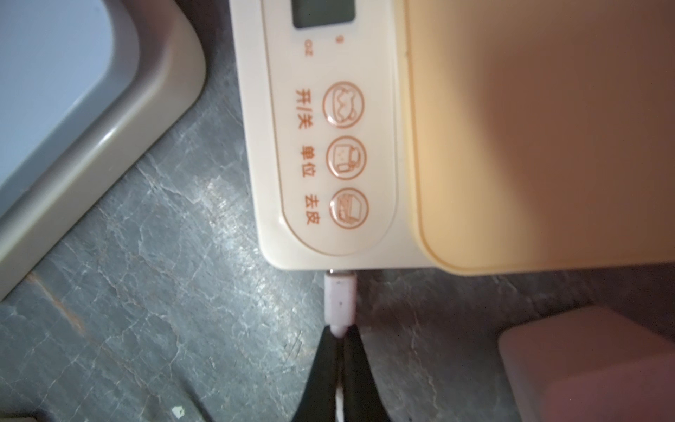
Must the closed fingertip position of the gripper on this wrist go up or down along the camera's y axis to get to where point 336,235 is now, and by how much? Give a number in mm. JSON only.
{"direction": "up", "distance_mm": 42}

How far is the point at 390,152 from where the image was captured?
0.229ft

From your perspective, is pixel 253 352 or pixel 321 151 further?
pixel 253 352

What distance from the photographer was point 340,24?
0.066 metres

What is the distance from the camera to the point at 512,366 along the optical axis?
88mm

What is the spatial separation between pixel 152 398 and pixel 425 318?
145mm

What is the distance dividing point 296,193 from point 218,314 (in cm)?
7.5

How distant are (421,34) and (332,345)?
9.1 centimetres

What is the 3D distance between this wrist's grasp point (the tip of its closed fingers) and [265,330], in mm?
35

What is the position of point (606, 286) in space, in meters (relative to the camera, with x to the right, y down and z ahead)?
(0.104, 0.028, 0.089)

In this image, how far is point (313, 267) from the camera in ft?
0.262

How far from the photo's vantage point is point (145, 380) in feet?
0.401

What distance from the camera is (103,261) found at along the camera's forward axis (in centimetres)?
11.3

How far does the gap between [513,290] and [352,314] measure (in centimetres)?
6.5

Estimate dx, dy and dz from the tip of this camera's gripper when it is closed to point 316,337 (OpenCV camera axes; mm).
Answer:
(-8, 4, 12)

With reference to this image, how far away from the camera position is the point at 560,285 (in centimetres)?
9.1

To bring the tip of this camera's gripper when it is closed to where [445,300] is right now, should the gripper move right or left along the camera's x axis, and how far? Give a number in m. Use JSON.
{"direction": "right", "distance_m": 0.046}

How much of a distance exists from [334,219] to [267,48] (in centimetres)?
5.2

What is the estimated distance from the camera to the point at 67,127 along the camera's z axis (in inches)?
2.75

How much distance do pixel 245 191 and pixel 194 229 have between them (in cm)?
2.9

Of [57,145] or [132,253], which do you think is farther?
[132,253]

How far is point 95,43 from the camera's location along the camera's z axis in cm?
6.2

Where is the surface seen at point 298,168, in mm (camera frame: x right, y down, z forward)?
(-11, -11, 75)

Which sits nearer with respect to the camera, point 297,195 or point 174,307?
point 297,195

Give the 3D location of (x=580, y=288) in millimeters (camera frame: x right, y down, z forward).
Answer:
(95, 29, 91)
